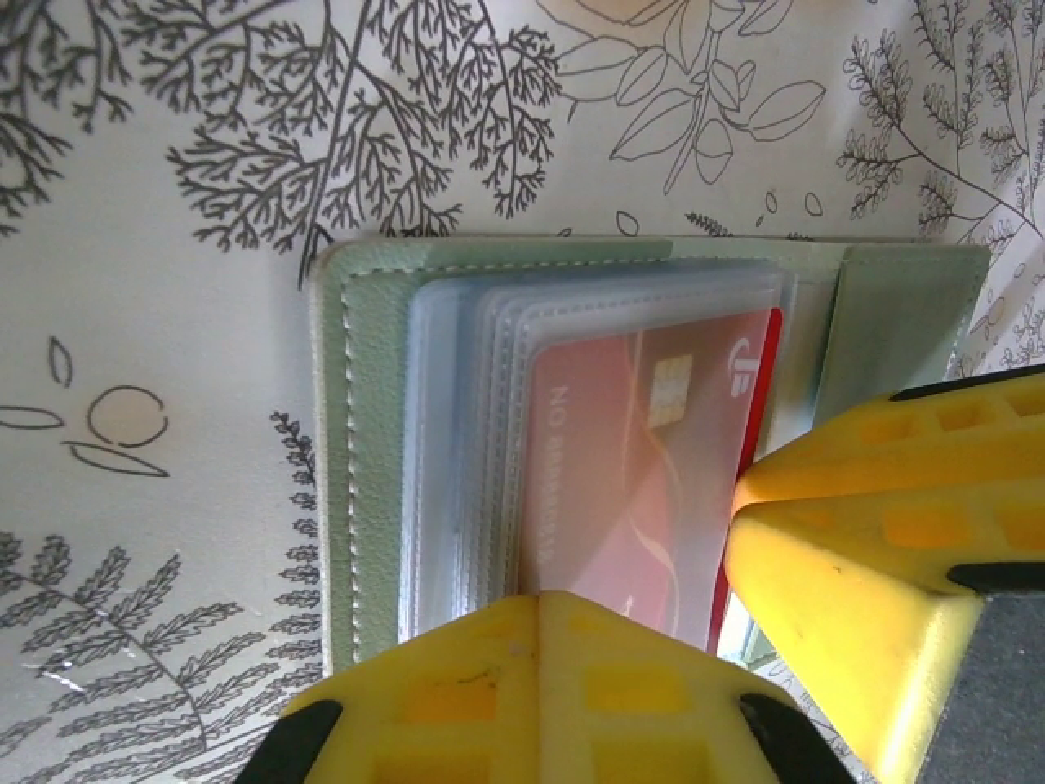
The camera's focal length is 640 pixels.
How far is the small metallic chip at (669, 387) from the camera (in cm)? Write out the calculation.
Physical span ~ 1.1 cm
Endpoints: (665, 425), (674, 356)
Apparent span = sqrt((674 - 665)**2 + (425 - 356)**2) = 70 px
Depth = focal length * physical span / apparent span = 640 * 1.1 / 70 = 10.1 cm
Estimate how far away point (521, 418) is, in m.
0.08
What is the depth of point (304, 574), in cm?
8.8
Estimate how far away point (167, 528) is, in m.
0.07
